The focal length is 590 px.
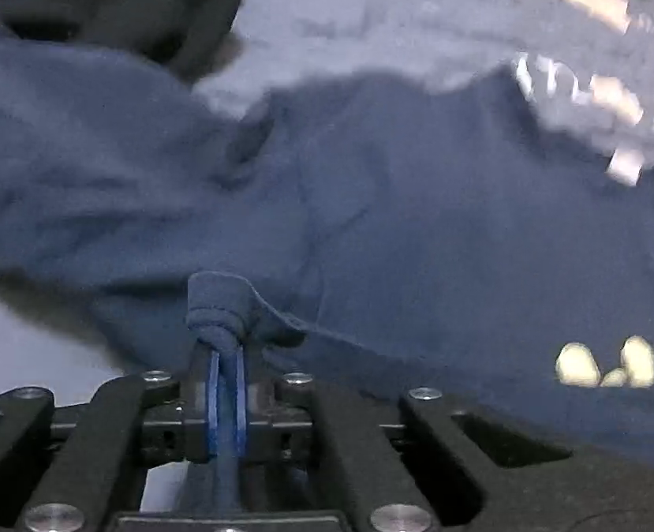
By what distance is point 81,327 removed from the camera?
0.203 meters

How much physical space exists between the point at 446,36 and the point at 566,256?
0.860 feet

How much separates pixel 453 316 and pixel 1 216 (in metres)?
0.181

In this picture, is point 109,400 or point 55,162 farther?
point 55,162

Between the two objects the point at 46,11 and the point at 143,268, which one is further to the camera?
the point at 46,11

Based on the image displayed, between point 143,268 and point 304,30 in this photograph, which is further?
point 304,30

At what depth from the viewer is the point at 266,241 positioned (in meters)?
0.236

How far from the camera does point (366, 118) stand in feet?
0.999

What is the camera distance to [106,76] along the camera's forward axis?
24.2cm

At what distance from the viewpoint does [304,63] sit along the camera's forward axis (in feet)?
1.231

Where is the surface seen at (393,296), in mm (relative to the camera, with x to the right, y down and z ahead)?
(27, 13, 241)

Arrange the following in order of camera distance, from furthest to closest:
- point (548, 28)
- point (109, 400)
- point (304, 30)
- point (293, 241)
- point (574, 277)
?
point (548, 28) → point (304, 30) → point (574, 277) → point (293, 241) → point (109, 400)

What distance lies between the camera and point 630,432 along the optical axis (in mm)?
219

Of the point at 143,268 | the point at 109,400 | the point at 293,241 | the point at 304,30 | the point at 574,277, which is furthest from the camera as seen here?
the point at 304,30

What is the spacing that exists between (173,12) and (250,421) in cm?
28.0

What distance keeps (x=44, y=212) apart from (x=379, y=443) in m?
0.151

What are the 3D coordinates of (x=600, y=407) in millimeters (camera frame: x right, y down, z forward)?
(118, 61, 226)

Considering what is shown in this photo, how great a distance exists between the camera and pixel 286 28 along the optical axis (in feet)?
1.343

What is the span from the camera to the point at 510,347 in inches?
9.49

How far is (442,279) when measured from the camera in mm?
256

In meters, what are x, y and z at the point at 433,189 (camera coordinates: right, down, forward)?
(0.054, -0.037, 0.290)

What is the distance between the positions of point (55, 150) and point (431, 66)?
301 millimetres

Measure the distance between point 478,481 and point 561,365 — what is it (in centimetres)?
18.9
